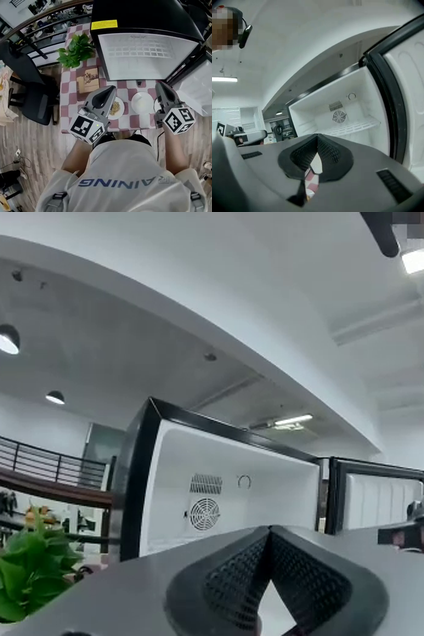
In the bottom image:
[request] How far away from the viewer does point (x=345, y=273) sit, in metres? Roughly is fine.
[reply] Roughly 1.51 m.
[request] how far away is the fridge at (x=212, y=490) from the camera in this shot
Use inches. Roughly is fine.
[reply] It's roughly 18 in from the lens.
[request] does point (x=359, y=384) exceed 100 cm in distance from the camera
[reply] yes
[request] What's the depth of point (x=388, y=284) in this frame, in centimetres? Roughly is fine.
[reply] 130 cm, roughly.
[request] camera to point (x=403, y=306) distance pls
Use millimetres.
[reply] 1334 mm.
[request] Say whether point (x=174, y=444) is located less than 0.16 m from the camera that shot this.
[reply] no
